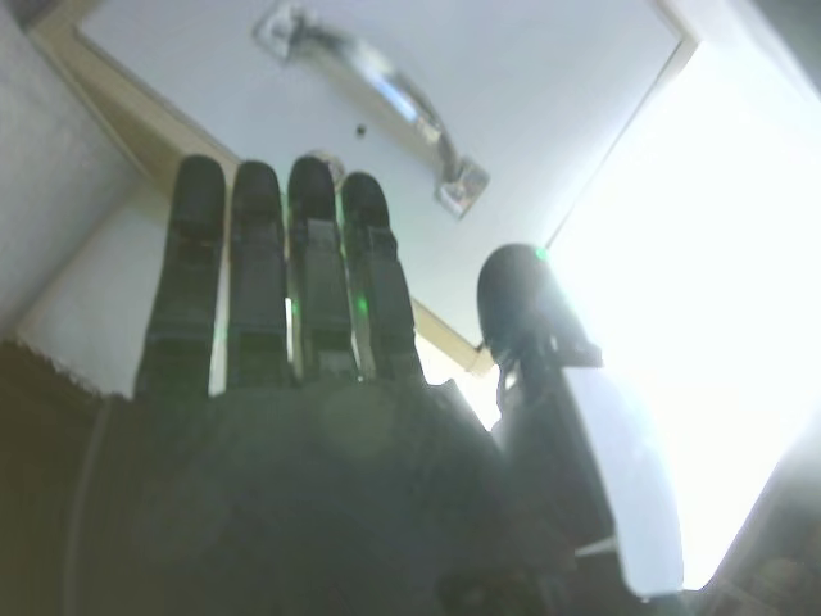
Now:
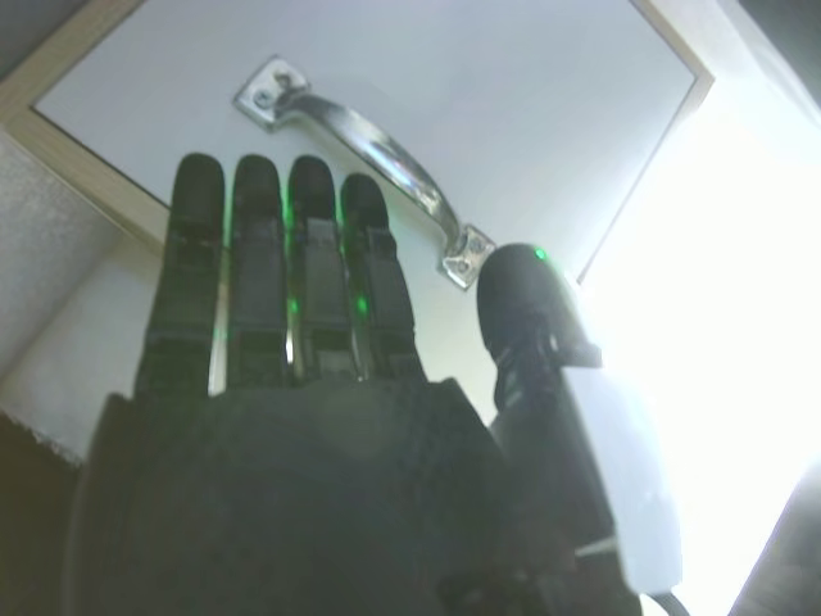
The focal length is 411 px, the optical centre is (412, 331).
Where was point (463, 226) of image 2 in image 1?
[460, 157]
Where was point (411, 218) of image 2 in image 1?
[411, 148]
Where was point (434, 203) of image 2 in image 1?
[434, 135]
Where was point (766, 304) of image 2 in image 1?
[760, 276]
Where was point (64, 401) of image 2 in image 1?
[83, 335]
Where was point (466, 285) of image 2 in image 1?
[461, 214]
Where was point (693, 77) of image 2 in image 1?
[678, 39]
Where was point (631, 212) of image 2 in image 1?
[619, 158]
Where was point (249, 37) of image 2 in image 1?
out of view
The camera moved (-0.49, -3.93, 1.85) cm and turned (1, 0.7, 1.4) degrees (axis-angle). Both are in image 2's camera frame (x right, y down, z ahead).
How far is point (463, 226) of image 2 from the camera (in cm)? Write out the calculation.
Same point in image 1: (460, 157)
Lens distortion: small
Without the rotation = (460, 157) rotated by (-1, -0.7, -1.4) degrees = (450, 165)
Shift in y = 165 − 226 = -61 px
Pixels from centre = 165 − 331 = -166 px
Depth = (focal length × move down − pixels from centre × move ahead) ÷ shift = (411 × (-3.93) − (-166) × 1.85) ÷ (-61) = (-1615.23 − (-307.1)) ÷ (-61) = -1308.13 ÷ (-61) = 21.4 cm
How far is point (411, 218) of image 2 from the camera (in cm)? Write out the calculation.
Same point in image 1: (411, 148)
Lens distortion: small
Without the rotation = (411, 148) rotated by (-1, -0.7, -1.4) degrees = (402, 157)
Shift in y = 157 − 218 = -61 px
Pixels from centre = 157 − 331 = -174 px
Depth = (focal length × move down − pixels from centre × move ahead) ÷ shift = (411 × (-3.93) − (-174) × 1.85) ÷ (-61) = (-1615.23 − (-321.9)) ÷ (-61) = -1293.33 ÷ (-61) = 21.2 cm
